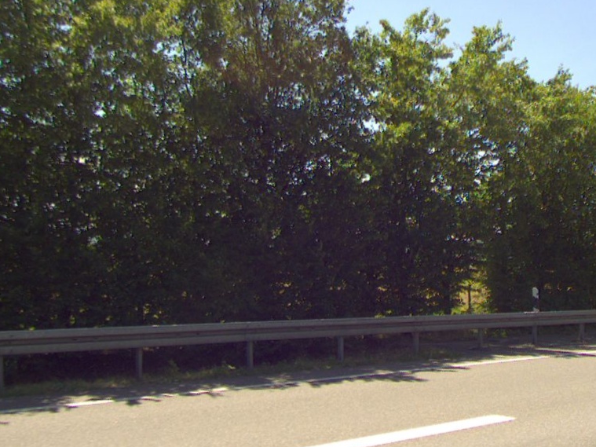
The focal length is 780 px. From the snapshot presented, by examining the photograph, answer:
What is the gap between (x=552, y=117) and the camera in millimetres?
20809

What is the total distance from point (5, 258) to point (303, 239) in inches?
220

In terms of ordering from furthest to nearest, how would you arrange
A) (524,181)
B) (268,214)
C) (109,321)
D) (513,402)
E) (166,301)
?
(524,181) → (268,214) → (166,301) → (109,321) → (513,402)

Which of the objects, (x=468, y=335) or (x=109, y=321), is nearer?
(x=109, y=321)

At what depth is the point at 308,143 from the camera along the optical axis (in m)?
15.0

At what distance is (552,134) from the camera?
21.2m

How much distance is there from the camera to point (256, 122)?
55.5 feet

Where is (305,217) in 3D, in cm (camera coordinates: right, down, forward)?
(17, -12, 1655)

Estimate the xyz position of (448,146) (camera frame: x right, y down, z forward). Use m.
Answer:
(3.60, -1.76, 18.64)

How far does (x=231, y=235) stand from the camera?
14.9m

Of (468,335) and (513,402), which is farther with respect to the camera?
(468,335)

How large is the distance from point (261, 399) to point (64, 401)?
2313 mm

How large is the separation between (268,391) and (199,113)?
6.16 metres

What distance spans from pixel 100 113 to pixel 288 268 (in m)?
4.75

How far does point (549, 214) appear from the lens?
22212 millimetres

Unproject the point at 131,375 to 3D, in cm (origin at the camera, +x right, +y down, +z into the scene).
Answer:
(-244, 216, 1140)

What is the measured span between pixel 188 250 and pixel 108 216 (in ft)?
4.97

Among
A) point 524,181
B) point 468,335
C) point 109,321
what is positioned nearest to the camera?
point 109,321

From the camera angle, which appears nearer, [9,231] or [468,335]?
[9,231]

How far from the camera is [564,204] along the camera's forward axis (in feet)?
73.4

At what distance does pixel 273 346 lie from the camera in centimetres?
1626

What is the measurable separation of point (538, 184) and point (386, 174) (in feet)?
15.2

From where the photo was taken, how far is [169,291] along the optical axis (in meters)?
14.2
